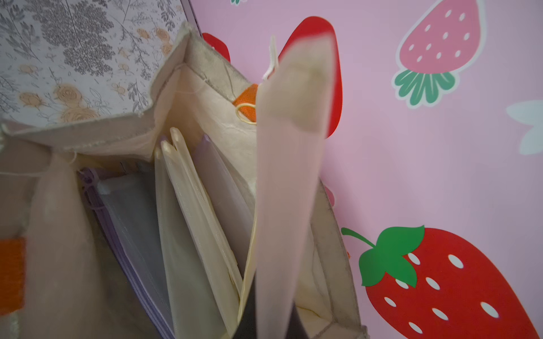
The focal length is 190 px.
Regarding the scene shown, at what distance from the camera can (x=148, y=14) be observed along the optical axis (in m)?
0.408

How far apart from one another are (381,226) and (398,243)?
2.7 cm

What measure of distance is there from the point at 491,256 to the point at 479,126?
0.416 feet

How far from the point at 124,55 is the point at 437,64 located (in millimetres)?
483

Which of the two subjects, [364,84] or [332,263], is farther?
[364,84]

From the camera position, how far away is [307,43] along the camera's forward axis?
29.9cm

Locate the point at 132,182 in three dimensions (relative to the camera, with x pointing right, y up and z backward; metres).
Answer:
(-0.141, -0.016, -0.198)

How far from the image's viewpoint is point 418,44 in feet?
0.682

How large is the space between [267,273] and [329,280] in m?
0.153

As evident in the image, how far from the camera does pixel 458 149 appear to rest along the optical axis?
200 mm

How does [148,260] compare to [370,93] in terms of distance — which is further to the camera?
[370,93]

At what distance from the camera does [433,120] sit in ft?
0.689

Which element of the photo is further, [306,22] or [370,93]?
[306,22]

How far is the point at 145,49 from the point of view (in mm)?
383

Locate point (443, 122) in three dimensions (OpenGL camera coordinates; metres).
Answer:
(0.189, 0.044, -0.205)

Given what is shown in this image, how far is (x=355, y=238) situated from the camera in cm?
30.2

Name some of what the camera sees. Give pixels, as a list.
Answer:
- cream pouch (291, 175)

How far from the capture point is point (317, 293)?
0.679 feet
